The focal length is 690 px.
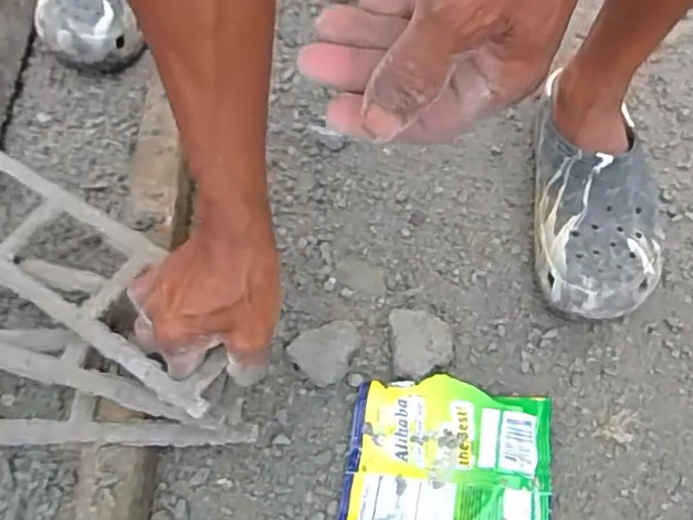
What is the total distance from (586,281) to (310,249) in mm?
252

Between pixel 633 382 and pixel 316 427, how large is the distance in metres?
0.272

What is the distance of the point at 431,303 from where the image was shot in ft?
2.005

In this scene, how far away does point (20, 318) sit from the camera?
0.634 meters

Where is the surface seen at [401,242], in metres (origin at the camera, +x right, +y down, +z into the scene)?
(0.053, -0.016, 0.645)

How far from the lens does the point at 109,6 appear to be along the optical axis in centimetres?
74.2

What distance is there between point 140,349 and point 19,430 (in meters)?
0.126

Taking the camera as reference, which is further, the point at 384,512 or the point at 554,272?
the point at 554,272

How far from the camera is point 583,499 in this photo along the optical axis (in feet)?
1.706

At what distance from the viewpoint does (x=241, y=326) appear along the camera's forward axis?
44.5 centimetres

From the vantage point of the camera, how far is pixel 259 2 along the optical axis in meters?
0.357

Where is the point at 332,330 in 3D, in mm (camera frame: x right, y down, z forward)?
(-11, 60, 585)

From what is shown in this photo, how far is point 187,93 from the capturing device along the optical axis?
0.373 m

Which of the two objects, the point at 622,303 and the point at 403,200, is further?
the point at 403,200

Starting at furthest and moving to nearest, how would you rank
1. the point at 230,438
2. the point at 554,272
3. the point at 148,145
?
the point at 148,145 > the point at 554,272 > the point at 230,438

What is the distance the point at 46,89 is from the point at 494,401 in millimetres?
559

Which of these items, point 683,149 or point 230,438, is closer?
point 230,438

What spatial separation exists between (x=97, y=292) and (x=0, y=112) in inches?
11.50

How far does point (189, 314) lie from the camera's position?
1.444ft

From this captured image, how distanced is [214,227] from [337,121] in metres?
0.143

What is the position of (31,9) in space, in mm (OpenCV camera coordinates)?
(-326, -260, 783)

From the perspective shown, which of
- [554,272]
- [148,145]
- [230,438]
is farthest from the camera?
[148,145]

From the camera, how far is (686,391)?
55.3 centimetres
